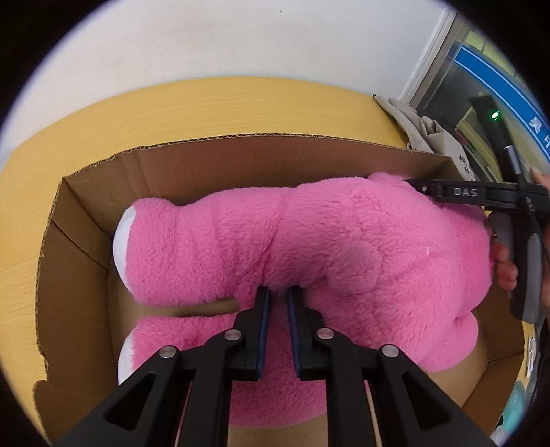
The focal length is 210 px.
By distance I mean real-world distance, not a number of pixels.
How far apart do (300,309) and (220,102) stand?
413 millimetres

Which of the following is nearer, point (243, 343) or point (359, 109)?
point (243, 343)

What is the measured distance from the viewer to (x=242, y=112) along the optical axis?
34.1 cm

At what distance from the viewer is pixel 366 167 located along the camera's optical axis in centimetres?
17.7

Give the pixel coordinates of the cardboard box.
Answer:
(240,161)

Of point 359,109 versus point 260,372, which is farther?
point 359,109

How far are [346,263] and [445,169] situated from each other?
0.760 feet

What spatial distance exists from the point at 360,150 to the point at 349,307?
129 millimetres

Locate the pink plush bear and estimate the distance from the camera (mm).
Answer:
(327, 240), 112 mm

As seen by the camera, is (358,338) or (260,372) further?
(358,338)

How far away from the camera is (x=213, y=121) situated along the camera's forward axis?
1.028 feet

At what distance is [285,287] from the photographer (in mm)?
118

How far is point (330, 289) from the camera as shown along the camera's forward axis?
0.111 m

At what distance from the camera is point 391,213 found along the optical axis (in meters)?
0.115

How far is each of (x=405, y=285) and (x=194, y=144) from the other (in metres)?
0.152

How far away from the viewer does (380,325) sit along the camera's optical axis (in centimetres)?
9.3

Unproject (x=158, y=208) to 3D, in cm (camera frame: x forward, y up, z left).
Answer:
(12.4, 2.0, 7.7)

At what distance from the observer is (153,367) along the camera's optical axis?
0.058 m

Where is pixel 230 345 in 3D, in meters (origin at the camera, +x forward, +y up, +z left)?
(0.073, -0.041, 0.017)
